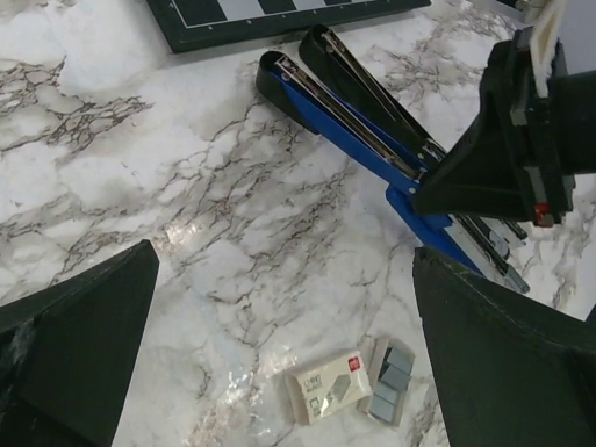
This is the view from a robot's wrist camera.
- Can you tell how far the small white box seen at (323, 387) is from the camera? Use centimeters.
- 29.0 centimeters
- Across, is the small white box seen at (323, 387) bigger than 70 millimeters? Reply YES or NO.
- NO
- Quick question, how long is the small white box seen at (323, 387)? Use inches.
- 2.2 inches
